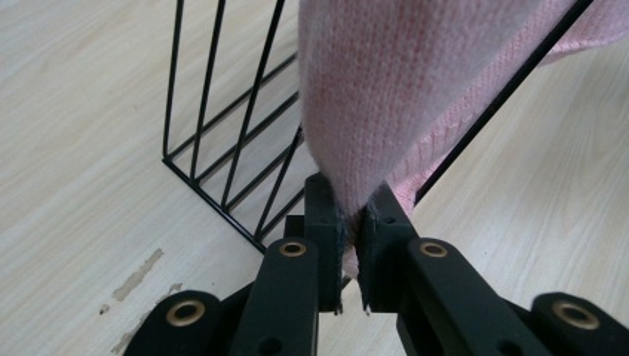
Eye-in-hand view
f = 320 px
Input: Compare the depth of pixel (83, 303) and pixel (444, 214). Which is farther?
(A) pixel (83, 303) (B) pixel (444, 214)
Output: (B)
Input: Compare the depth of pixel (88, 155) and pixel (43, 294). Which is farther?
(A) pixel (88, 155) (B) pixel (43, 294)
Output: (A)
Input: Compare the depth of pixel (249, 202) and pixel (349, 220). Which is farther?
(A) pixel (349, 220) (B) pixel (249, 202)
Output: (B)
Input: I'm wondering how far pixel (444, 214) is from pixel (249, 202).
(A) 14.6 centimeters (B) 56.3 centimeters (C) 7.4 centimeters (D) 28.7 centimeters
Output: (A)
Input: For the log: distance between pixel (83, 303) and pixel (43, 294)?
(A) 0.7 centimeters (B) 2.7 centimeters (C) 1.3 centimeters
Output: (B)
